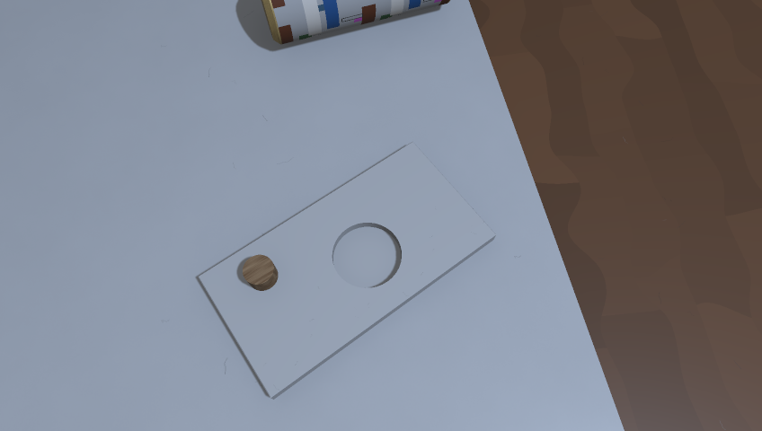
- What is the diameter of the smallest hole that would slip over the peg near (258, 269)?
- About 0.017 metres
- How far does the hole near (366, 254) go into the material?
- About 0.006 metres
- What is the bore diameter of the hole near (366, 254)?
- About 0.040 metres
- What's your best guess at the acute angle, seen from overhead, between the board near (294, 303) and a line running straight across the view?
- About 36°
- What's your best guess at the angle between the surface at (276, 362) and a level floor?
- About 0°
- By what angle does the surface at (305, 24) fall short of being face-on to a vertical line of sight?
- About 89°
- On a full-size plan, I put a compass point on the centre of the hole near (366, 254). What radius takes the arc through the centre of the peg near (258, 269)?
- About 0.060 metres
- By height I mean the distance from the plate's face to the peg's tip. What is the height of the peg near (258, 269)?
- About 0.012 metres
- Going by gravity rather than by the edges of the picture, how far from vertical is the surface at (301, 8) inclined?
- About 27°
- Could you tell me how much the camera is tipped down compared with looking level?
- About 65°
